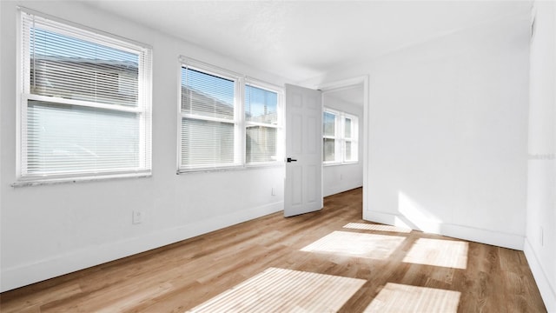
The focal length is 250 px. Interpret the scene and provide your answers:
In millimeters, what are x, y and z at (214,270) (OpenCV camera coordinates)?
(-594, 1063, 2283)

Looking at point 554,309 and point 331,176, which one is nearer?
point 554,309

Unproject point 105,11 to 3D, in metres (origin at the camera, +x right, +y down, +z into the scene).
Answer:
(-1.73, -1.45, 2.46)

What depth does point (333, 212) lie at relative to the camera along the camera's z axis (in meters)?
4.40

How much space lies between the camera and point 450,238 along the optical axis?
121 inches

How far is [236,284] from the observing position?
6.71 ft

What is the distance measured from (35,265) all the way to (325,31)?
145 inches

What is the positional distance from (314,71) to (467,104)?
2373 mm

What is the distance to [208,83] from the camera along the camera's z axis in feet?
11.3

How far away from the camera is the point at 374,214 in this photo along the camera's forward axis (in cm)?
382

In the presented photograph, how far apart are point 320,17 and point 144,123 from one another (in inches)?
89.6

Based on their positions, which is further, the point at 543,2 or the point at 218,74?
the point at 218,74

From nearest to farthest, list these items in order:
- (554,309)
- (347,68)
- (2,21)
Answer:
(554,309) → (2,21) → (347,68)

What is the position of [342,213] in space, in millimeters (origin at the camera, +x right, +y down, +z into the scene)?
(1144, 1006, 4336)

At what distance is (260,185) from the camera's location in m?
4.16

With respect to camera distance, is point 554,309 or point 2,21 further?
point 2,21

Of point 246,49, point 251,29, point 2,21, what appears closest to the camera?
point 2,21

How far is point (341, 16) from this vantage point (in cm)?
260

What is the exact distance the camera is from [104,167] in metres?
2.51

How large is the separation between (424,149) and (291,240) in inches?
85.3

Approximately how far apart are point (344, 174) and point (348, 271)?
15.1 feet

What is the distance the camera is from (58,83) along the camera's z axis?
2.23 meters

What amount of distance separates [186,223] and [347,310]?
2214mm
